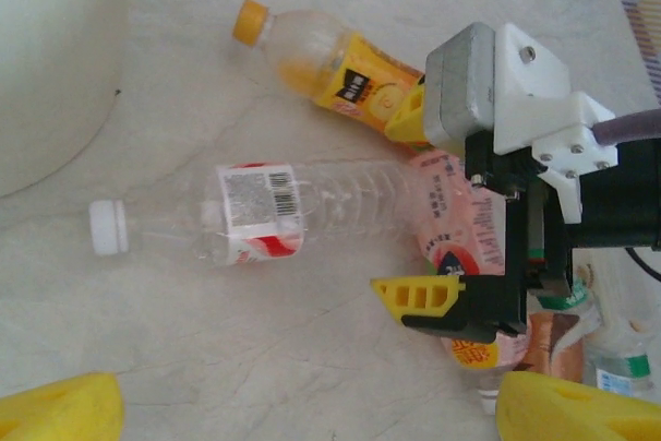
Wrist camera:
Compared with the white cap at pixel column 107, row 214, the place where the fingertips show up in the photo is lower.
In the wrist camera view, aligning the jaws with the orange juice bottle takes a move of 1.3 cm right and 4.8 cm up.
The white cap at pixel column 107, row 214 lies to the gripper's left.
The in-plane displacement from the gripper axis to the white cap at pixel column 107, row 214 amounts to 11.1 cm left and 2.3 cm down.
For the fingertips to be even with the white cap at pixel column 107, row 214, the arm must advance 15.2 cm.
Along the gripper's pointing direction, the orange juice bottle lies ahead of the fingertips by 27.9 cm.
